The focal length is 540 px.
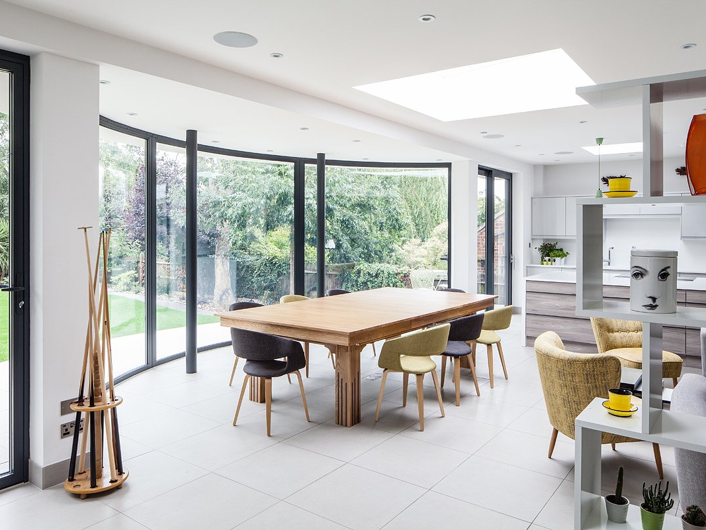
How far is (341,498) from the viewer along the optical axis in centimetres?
295

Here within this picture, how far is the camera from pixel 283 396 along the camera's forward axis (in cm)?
483

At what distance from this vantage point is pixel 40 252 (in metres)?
3.16

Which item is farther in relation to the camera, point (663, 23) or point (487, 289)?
point (487, 289)

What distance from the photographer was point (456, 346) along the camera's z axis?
475 cm

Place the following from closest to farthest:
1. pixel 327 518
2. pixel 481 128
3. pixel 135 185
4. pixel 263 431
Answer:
1. pixel 327 518
2. pixel 263 431
3. pixel 135 185
4. pixel 481 128

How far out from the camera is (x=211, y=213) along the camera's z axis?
654 cm

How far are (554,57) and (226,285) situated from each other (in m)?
4.48

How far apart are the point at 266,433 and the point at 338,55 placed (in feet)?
9.01

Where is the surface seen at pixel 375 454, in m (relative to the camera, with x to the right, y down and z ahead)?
(0.15, 1.24, 3.56)

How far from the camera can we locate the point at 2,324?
3165 mm

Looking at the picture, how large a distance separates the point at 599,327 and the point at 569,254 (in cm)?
548

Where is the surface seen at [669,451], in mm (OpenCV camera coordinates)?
(2097, 1235, 3563)

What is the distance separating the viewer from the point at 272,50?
379 cm

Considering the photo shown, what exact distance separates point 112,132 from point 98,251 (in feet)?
7.30

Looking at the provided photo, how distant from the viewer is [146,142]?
567 cm

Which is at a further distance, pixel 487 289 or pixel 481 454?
pixel 487 289

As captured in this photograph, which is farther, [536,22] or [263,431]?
[263,431]

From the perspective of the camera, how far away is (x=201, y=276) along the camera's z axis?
6.45 meters

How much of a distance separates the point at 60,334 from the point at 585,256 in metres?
2.93

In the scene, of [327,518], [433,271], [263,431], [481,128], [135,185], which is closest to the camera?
[327,518]

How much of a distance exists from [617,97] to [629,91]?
77 mm

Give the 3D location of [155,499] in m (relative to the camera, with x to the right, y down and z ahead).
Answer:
(-1.07, 1.26, 2.95)
